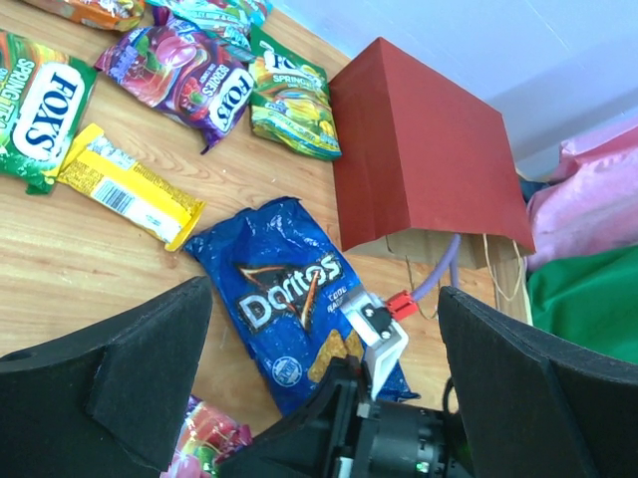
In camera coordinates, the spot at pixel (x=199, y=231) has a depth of 15.8 inches.
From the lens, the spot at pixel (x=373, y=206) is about 18.9 inches away.
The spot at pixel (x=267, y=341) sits 15.1 inches from the camera.
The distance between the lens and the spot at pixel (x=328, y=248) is 18.4 inches.
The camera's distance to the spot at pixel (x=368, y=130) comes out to 19.8 inches.
